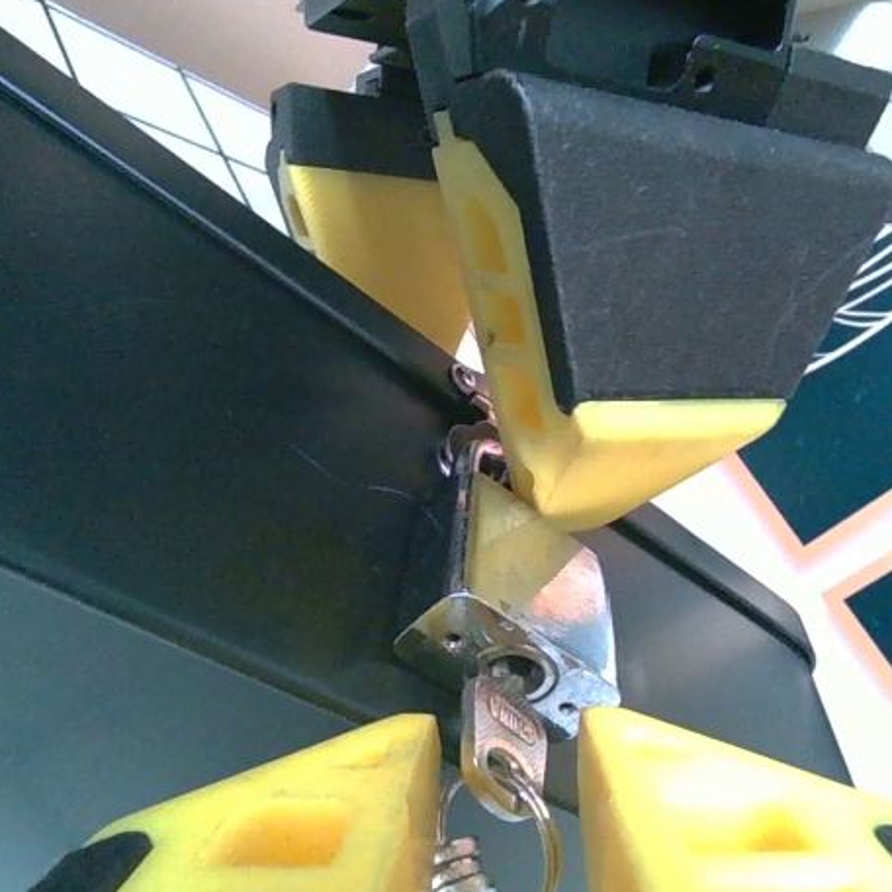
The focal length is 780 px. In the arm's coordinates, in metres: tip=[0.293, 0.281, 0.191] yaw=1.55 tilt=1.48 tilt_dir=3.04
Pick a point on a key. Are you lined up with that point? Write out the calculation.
Key: at (491, 722)
Where the gripper would land if lowered straight down: (501, 752)
Error right in the picture ≈ -0.001 m
Error up in the picture ≈ 0.004 m
Picture right, in the arm's axes = (cos(yaw), sin(yaw)) = (cos(1.55), sin(1.55)) = (0.021, 1.000)
Picture up, in the arm's axes = (-sin(yaw), cos(yaw)) = (-1.000, 0.021)
Move = error right × picture right + error up × picture up = -0.001 × (0.021, 1.000) + 0.004 × (-1.000, 0.021) = (-0.004, -0.001) m
Target = tip + move = (0.293, 0.281) + (-0.004, -0.001) = (0.289, 0.280) m
Length of the move = √((-0.004)² + (-0.001)²) = 0.004 m
Lined up (within 0.02 m)? 0.004 < 0.02, so yes
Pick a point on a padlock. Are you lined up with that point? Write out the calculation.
Padlock: at (527, 585)
Where the gripper would land if lowered straight down: (501, 752)
Error right in the picture ≈ -0.002 m
Error up in the picture ≈ 0.021 m
Picture right, in the arm's axes = (cos(yaw), sin(yaw)) = (cos(1.55), sin(1.55)) = (0.021, 1.000)
Picture up, in the arm's axes = (-sin(yaw), cos(yaw)) = (-1.000, 0.021)
Move = error right × picture right + error up × picture up = -0.002 × (0.021, 1.000) + 0.021 × (-1.000, 0.021) = (-0.021, -0.002) m
Target = tip + move = (0.293, 0.281) + (-0.021, -0.002) = (0.272, 0.279) m
Length of the move = √((-0.021)² + (-0.002)²) = 0.021 m
Lined up (within 0.02 m)? 0.021 ≥ 0.02, so no
